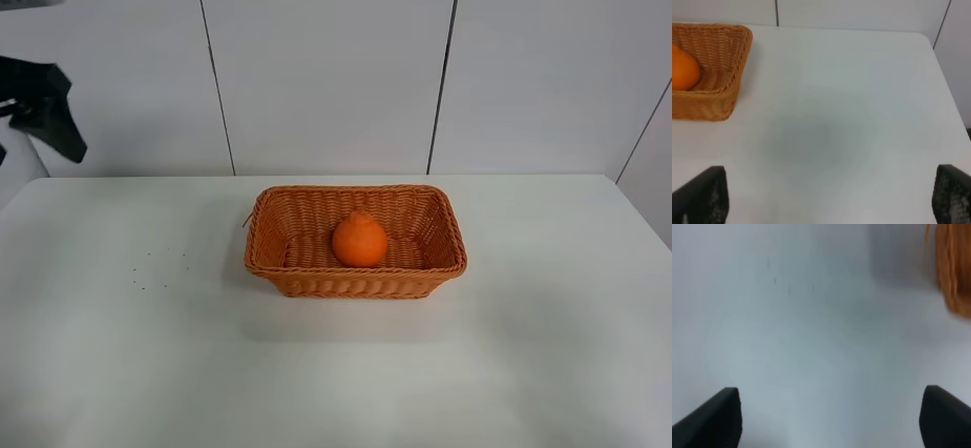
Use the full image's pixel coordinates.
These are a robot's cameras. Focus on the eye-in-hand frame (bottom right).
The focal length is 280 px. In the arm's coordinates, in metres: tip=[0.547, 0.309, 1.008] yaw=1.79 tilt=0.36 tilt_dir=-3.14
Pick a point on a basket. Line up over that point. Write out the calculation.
Basket: pixel (952, 270)
Going straight down, the gripper lands at: (809, 348)
Error right in the image ≈ 0.189 m
Error up in the image ≈ 0.105 m
Image right, in the arm's axes = (cos(yaw), sin(yaw)) = (cos(1.79), sin(1.79)) = (-0.217, 0.976)
Image up, in the arm's axes = (-sin(yaw), cos(yaw)) = (-0.976, -0.217)
Move = error right × image right + error up × image up = 0.189 × (-0.217, 0.976) + 0.105 × (-0.976, -0.217) = (-0.143, 0.162) m
New position = tip + move = (0.547, 0.309) + (-0.143, 0.162) = (0.404, 0.471) m
Length of the move = √((-0.143)² + 0.162²) = 0.216 m
Already lined up (within 0.02 m)? 0.216 ≥ 0.02, so no
